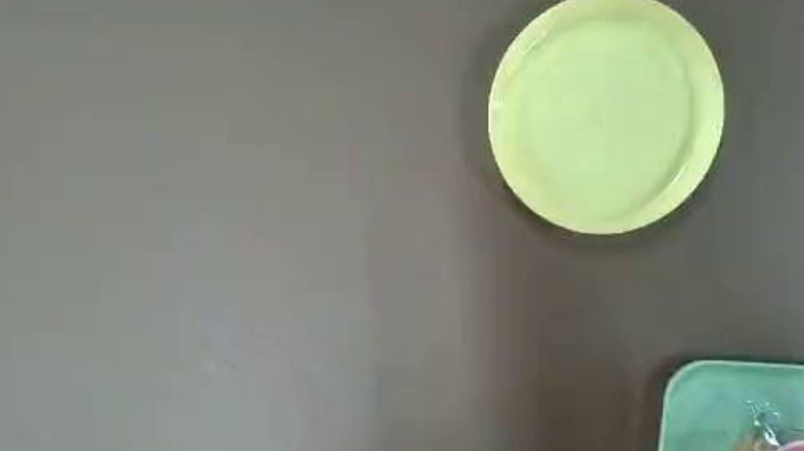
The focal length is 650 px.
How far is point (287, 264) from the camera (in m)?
0.55
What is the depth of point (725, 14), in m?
0.52
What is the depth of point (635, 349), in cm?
55.3
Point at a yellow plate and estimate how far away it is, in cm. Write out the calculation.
Pixel: (606, 101)
Edge pixels: (489, 113), (722, 113)
Size in the image = 722 - 489 = 233 px
Physical size ~ 18.5 cm
Depth = focal length * physical size / size in the image = 650 * 18.5 / 233 = 51.6 cm
